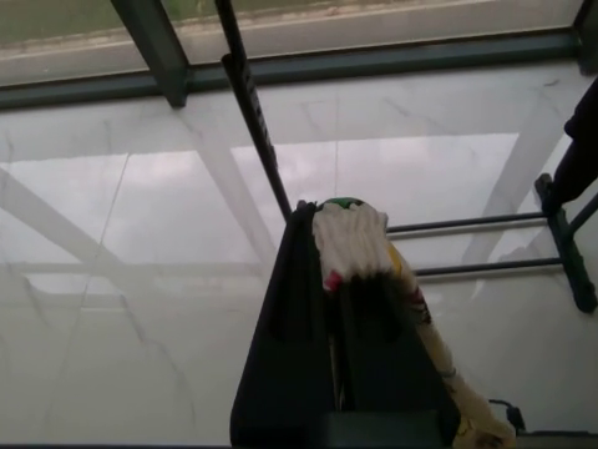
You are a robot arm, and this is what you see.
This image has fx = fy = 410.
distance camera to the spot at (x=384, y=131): 1.34 m
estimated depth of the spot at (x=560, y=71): 1.35 m
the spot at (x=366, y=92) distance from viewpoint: 1.42 m
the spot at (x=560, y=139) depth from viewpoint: 1.24 m
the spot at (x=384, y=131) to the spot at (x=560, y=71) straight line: 0.60 m
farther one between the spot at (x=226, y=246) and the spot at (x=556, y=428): the spot at (x=226, y=246)
